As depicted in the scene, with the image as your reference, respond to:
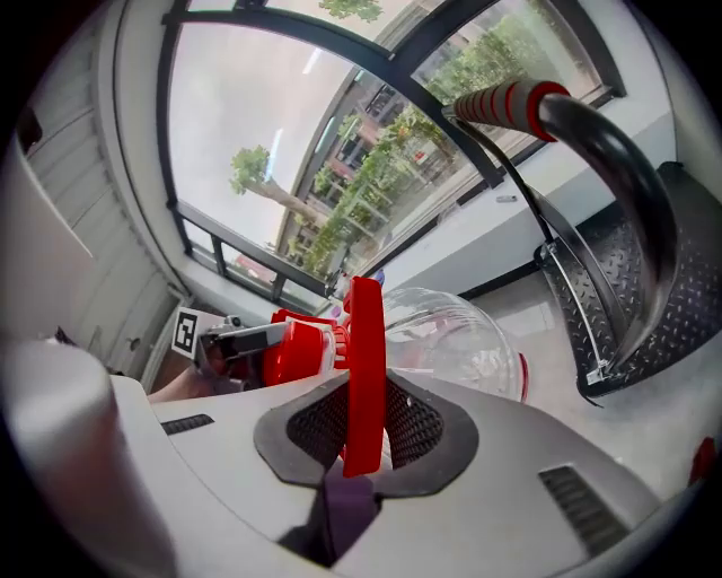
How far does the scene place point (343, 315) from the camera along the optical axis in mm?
1478

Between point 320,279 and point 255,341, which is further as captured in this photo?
point 320,279

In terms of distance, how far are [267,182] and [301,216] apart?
1.189 ft

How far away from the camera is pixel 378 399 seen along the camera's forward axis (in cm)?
8.7

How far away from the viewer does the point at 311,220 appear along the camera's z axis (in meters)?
1.25

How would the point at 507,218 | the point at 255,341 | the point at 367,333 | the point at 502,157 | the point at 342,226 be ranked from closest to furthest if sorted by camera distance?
the point at 367,333 < the point at 255,341 < the point at 502,157 < the point at 507,218 < the point at 342,226

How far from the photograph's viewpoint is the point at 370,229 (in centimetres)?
120.7

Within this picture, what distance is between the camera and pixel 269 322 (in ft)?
7.12

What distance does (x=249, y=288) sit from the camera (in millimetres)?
2118

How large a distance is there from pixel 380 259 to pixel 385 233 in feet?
0.64

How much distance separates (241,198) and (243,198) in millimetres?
11

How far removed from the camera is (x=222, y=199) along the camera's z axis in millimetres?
1134

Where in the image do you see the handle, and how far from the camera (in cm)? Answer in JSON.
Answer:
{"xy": [362, 373], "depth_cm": 9.2}

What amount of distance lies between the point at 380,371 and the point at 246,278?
2.62m

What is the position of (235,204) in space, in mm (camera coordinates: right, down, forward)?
(-1184, -757, 1176)

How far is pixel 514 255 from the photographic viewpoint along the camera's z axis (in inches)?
23.93

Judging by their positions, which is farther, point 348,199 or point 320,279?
point 320,279

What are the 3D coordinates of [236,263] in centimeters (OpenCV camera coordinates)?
(-176.8, -35.8, 190.7)
